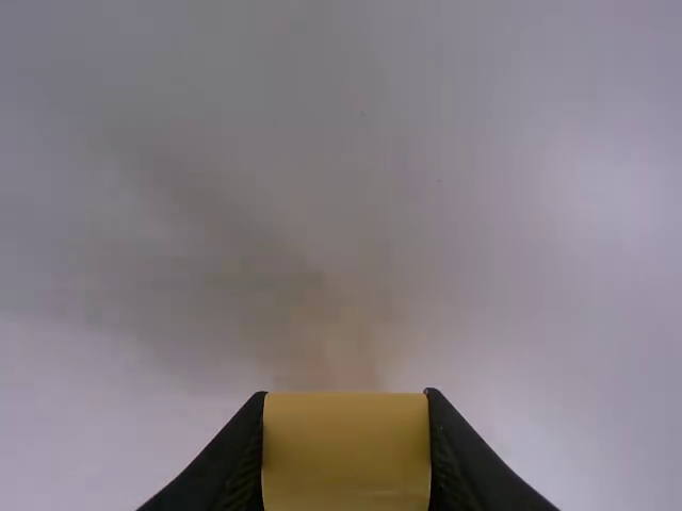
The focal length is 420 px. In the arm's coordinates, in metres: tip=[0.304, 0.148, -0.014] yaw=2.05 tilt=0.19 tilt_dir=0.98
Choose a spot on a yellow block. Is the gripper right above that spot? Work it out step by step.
Yellow block: pixel (346, 454)
Going straight down, the gripper lands at: (345, 413)
Error right in the image ≈ -0.001 m
Error up in the image ≈ 0.006 m, ignoring height (the point only appears below the landing spot because of the viewpoint)
Image right, in the arm's axes = (cos(yaw), sin(yaw)) = (cos(2.05), sin(2.05)) = (-0.461, 0.887)
Image up, in the arm's axes = (-sin(yaw), cos(yaw)) = (-0.887, -0.461)
Move = error right * image right + error up * image up = -0.001 * (-0.461, 0.887) + 0.006 * (-0.887, -0.461) = (-0.005, -0.004) m
Goal = tip + move = (0.304, 0.148) + (-0.005, -0.004) = (0.299, 0.144) m
Length of the move = sqrt((-0.005)^2 + (-0.004)^2) = 0.006 m
Lined up (within 0.02 m)? 0.006 < 0.02, so yes
